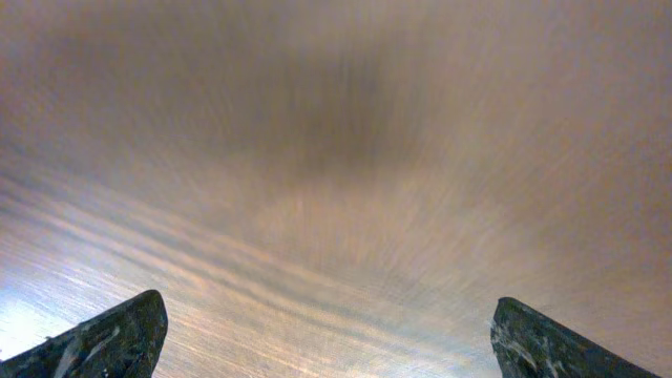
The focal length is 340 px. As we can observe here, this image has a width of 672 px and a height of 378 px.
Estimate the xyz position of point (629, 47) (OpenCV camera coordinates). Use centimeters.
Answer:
(20.5, -9.7, 23.4)

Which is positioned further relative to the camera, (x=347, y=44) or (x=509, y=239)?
(x=347, y=44)

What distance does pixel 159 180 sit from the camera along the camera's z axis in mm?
232

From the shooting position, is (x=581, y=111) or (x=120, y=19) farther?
(x=120, y=19)

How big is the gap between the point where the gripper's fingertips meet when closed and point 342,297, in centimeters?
12.0

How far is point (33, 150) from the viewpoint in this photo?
242mm

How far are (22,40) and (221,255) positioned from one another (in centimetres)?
23.4

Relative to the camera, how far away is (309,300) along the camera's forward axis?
0.693 ft

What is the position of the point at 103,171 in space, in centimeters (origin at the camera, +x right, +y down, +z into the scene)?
(-16.0, -1.2, 23.6)

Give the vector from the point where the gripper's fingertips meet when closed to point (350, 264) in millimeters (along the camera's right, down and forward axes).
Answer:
(11, 13, 120)

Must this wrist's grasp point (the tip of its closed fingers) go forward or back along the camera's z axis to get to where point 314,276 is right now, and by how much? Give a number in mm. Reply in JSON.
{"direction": "forward", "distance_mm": 119}

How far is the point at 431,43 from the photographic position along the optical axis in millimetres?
242

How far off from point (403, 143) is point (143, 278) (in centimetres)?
19.2

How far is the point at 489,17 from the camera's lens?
0.800 feet

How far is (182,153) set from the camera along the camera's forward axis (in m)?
0.235

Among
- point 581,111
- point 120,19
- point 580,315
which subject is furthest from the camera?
point 120,19

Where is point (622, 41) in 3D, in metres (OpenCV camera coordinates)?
(0.201, -0.102, 0.235)

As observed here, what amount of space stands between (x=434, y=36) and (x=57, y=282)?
0.307 meters

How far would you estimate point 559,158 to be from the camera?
0.725 ft

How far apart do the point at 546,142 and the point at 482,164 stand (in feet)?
0.150

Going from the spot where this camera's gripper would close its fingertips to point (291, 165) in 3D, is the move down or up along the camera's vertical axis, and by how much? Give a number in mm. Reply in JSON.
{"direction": "up", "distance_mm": 50}

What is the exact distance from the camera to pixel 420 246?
214 millimetres

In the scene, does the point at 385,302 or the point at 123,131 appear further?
the point at 123,131

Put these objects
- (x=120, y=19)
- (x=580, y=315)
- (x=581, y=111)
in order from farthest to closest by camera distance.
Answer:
(x=120, y=19)
(x=581, y=111)
(x=580, y=315)

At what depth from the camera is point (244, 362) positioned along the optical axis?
0.206 meters

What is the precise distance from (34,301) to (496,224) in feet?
0.992

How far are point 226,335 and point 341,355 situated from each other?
0.237 ft
